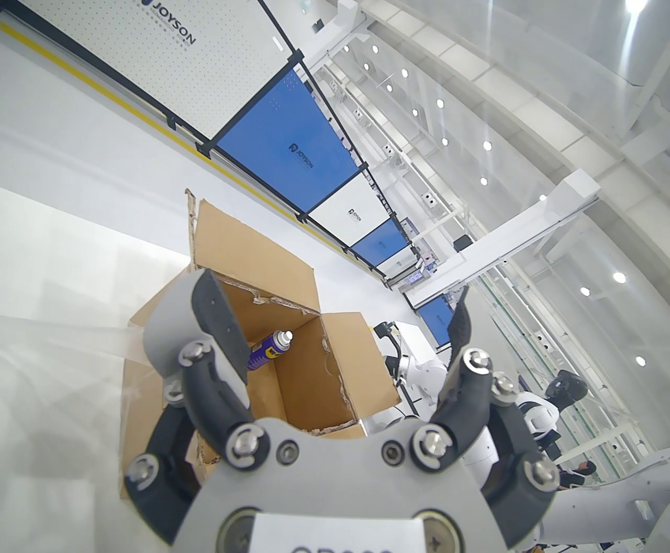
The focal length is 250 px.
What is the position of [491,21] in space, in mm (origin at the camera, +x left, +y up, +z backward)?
(-4024, 6894, -6049)

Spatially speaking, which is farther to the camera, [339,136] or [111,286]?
[339,136]

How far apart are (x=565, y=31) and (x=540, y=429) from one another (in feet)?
27.692

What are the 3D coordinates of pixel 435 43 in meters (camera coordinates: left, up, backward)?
(-2.912, 7.262, -7.309)

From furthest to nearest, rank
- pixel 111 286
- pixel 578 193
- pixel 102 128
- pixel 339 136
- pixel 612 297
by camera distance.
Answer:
1. pixel 612 297
2. pixel 578 193
3. pixel 339 136
4. pixel 102 128
5. pixel 111 286

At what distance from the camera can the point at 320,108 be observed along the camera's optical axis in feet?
7.704

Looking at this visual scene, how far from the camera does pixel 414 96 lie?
8.407 m

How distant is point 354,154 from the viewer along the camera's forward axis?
9.782 feet

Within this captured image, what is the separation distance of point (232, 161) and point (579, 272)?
9.662m

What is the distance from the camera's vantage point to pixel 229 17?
1.546 metres

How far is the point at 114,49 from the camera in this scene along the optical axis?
1421 mm

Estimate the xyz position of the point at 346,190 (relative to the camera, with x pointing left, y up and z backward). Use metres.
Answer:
(-0.076, 1.177, -3.427)

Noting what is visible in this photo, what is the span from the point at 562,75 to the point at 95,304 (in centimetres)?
943.1

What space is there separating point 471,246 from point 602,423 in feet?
20.953

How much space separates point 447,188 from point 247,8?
8.253m

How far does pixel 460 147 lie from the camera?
820.9 centimetres

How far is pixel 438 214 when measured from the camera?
27.107ft

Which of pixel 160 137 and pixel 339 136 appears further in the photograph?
pixel 339 136

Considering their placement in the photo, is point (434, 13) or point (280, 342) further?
point (434, 13)

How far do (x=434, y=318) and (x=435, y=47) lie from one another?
8329 mm

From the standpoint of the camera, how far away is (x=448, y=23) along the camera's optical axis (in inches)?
269.10

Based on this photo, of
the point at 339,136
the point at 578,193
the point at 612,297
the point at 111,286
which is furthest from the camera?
the point at 612,297

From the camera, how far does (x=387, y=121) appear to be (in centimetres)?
875.0
